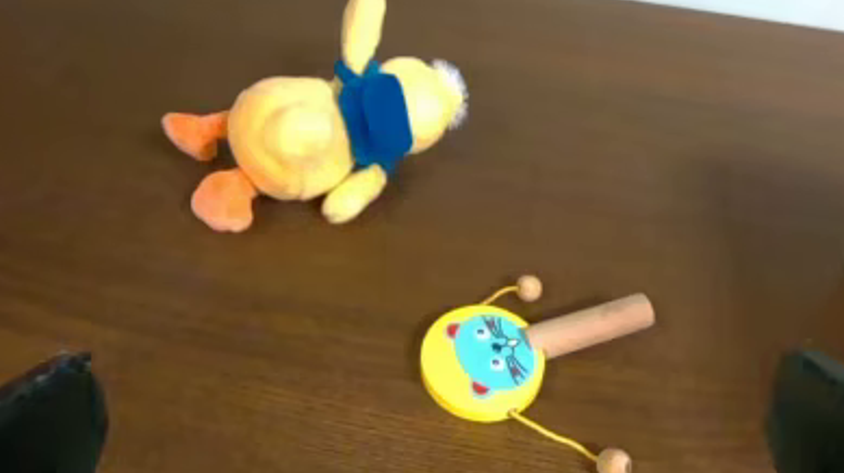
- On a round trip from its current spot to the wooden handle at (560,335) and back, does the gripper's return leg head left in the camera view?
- yes
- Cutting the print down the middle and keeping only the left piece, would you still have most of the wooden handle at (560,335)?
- no
